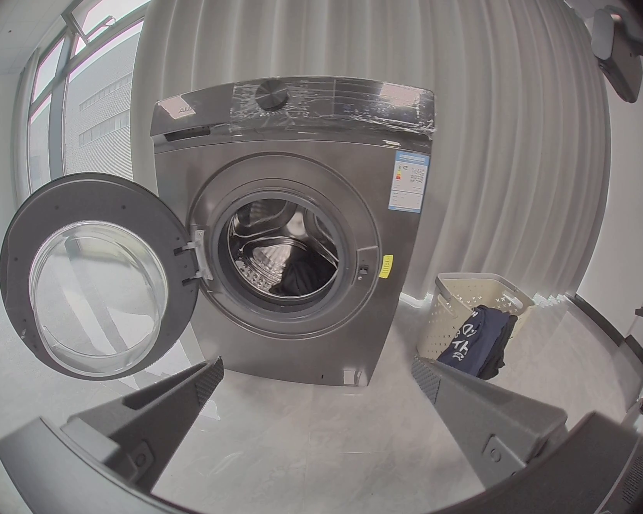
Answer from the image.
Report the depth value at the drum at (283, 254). 29.2 in.
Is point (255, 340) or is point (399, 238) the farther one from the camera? Point (255, 340).
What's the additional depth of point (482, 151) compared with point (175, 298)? 14.5 in.
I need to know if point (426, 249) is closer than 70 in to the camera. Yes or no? Yes.
